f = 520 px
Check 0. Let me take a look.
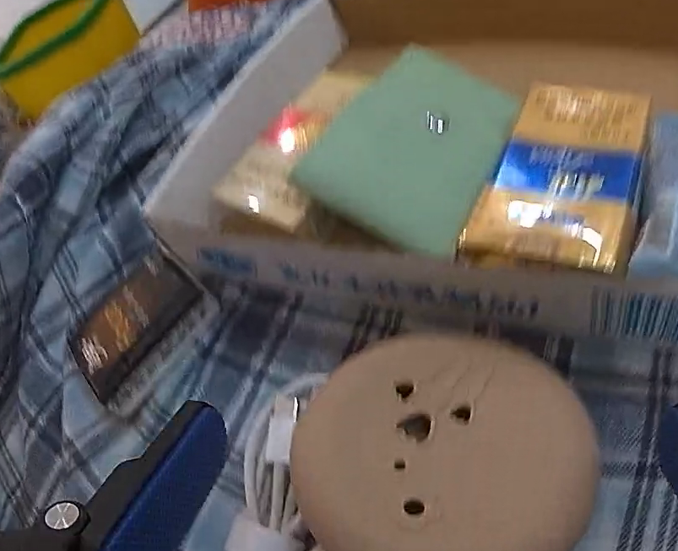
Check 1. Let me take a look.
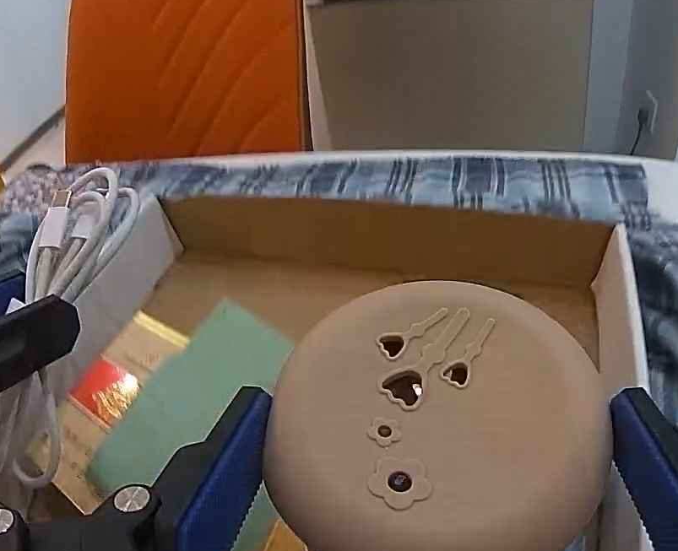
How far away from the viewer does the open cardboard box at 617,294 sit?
178 mm
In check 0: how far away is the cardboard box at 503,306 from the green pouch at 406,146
81 mm
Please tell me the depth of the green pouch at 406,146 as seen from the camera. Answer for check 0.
197 mm
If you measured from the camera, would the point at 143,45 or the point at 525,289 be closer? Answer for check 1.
The point at 525,289
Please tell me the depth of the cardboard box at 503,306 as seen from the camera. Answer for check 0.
147 mm
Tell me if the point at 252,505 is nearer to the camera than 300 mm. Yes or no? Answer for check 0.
Yes
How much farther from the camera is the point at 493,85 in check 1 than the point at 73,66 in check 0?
506 mm
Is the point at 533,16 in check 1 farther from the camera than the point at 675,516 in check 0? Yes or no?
Yes
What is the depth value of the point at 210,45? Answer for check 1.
432 mm
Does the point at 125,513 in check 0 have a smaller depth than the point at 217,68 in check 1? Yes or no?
Yes
